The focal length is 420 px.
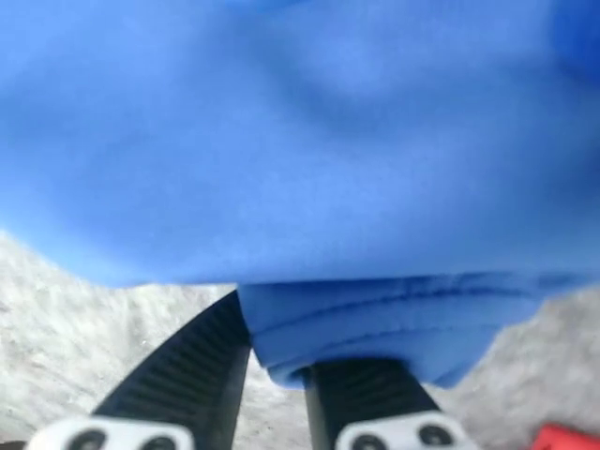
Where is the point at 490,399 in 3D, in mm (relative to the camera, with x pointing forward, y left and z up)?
(142, -61, -58)

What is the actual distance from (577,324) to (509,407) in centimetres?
4.3

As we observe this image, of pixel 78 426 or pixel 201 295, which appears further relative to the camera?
pixel 201 295

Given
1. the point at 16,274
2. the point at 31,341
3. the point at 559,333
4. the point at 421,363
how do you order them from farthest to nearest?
the point at 31,341
the point at 16,274
the point at 559,333
the point at 421,363

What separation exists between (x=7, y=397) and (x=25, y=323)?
0.072m

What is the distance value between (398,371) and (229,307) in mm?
47

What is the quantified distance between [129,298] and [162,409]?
6.9cm

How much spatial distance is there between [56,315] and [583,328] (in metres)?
0.171

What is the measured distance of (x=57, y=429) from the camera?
0.072m

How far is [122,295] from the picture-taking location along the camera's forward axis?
141mm

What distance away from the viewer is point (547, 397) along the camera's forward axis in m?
0.137

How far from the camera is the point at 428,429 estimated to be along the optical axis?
0.075m

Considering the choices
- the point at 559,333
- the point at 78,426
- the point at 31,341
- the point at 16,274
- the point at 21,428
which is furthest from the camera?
the point at 21,428

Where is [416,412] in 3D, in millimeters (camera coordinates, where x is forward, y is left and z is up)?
(81, -21, -36)

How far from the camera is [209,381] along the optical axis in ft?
0.293

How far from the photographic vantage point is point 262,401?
166mm

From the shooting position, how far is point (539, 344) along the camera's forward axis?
0.124 m

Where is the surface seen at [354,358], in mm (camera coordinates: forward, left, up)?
(96, -10, -30)

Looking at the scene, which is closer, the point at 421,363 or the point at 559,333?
the point at 421,363

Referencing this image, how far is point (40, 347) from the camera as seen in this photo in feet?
0.549

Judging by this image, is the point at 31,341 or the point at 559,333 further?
the point at 31,341

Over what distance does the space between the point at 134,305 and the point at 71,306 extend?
0.082ft

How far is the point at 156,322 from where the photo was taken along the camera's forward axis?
14.6 cm
